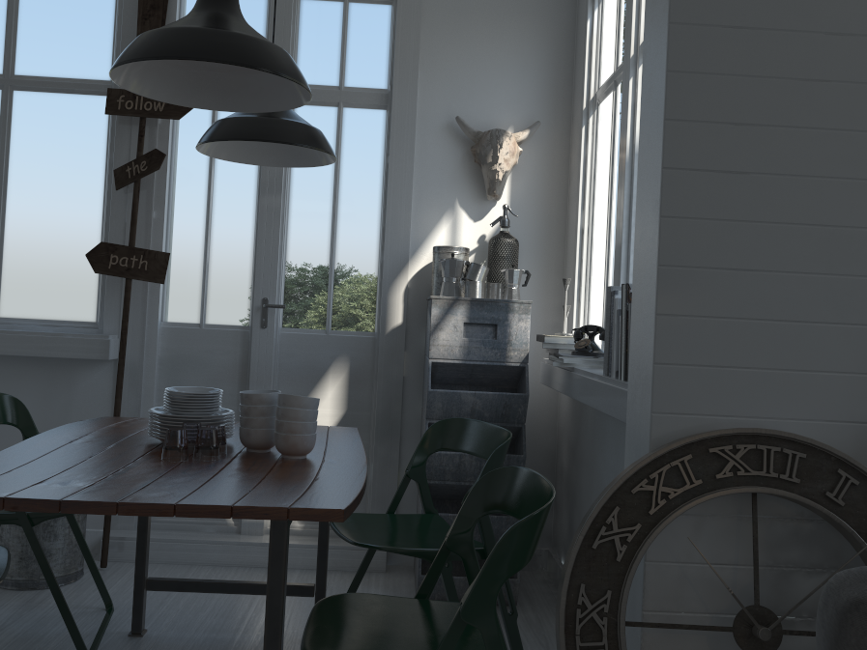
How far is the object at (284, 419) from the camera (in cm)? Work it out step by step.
Edges: (239, 423), (316, 423)
Real span ≈ 26.5 cm
Span in pixels = 316 - 239 = 77 px
Focal length ≈ 860 px
Distance = focal length × real span / span in pixels = 860 × 26.5 / 77 = 296.0 cm
